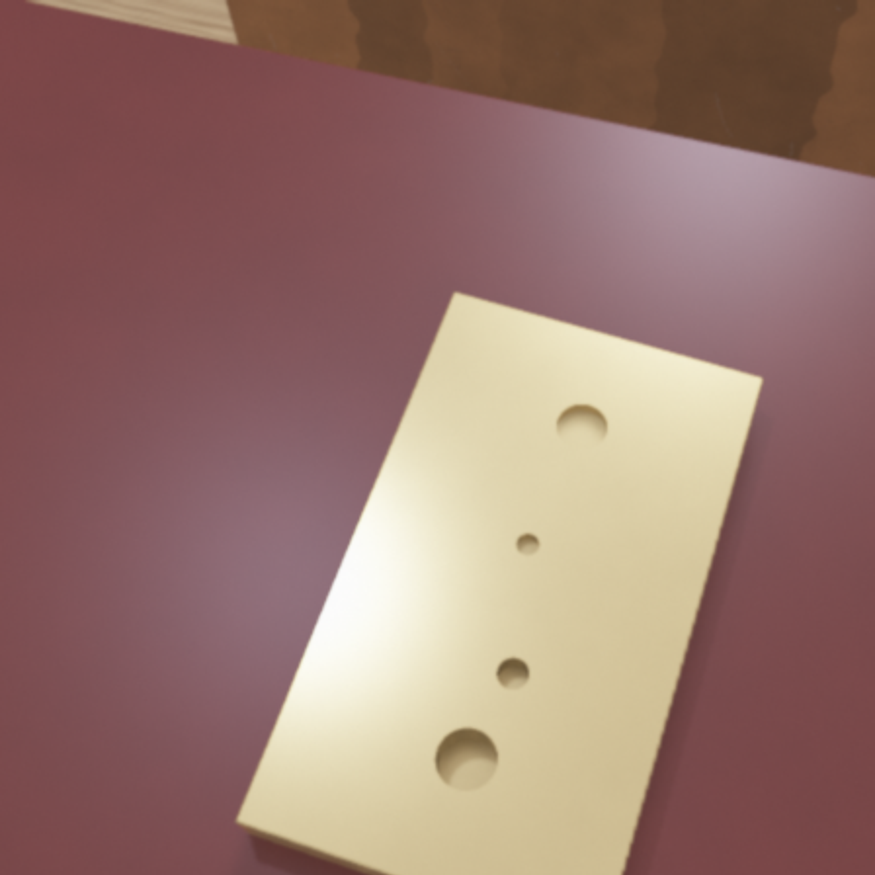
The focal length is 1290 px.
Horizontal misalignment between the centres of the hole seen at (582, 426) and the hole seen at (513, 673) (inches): 3
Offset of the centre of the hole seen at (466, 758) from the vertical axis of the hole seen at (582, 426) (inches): 4
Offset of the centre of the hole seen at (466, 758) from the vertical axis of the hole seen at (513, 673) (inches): 1
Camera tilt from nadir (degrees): 27
